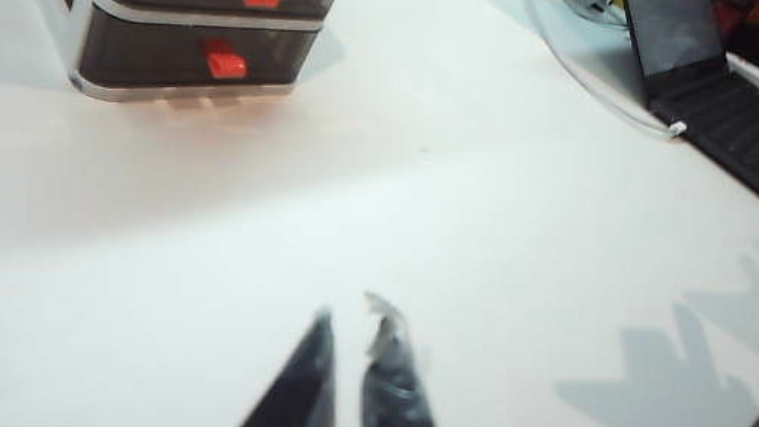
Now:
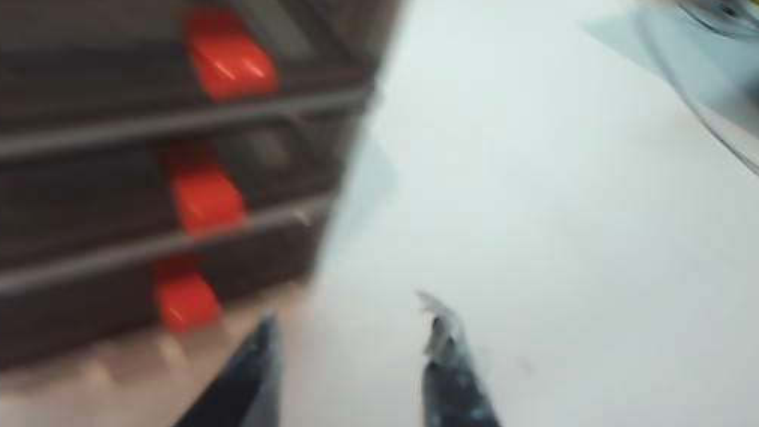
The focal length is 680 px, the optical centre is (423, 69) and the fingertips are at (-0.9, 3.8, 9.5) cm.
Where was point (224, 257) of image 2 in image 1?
[248, 52]
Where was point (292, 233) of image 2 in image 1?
[288, 47]
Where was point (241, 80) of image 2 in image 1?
out of view
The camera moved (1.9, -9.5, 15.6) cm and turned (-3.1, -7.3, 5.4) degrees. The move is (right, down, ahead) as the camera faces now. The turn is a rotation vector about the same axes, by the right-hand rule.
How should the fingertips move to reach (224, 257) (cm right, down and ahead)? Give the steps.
Match in image 1: (248, 52)
Lens distortion: small
With the camera's turn undone = (248, 52) rotated by (3.1, 7.3, -5.4) degrees = (335, 28)
Disparity in y = 28 - 257 = -229 px
Pixels from centre = 28 - 69 = -41 px
Depth = (focal length · move down - pixels from centre · move ahead) / disparity = (680 · (-9.5) - (-41) · 15.6) / (-229) = (-6460 - (-639.6)) / (-229) = -5820.4 / (-229) = 25.4 cm
Right of the camera = (x - centre x) · depth / focal length = (224 - 423) · 25.4 / 680 = -7.4 cm
Down from the camera = (y - centre y) · depth / focal length = (257 - 69) · 25.4 / 680 = 7.0 cm
From the fingertips = (right, down, depth) - fingertips = (-7.4, 7.0, 25.4) - (-0.9, 3.8, 9.5) = (-6.5, 3.2, 15.9) cm
Between the fingers? no
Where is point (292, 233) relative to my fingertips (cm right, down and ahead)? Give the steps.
Match in image 1: (288, 47)
Lens distortion: small
With the camera's turn undone = (288, 47) rotated by (3.1, 7.3, -5.4) degrees = (373, 19)
Disparity in y = 19 - 233 = -214 px
Pixels from centre = 19 - 69 = -50 px
Depth = (focal length · move down - pixels from centre · move ahead) / disparity = (680 · (-9.5) - (-50) · 15.6) / (-214) = (-6460 - (-780)) / (-214) = -5680 / (-214) = 26.5 cm
Right of the camera = (x - centre x) · depth / focal length = (292 - 423) · 26.5 / 680 = -5.1 cm
Down from the camera = (y - centre y) · depth / focal length = (233 - 69) · 26.5 / 680 = 6.4 cm
From the fingertips = (right, down, depth) - fingertips = (-5.1, 6.4, 26.5) - (-0.9, 3.8, 9.5) = (-4.2, 2.6, 17.0) cm
Between the fingers? no
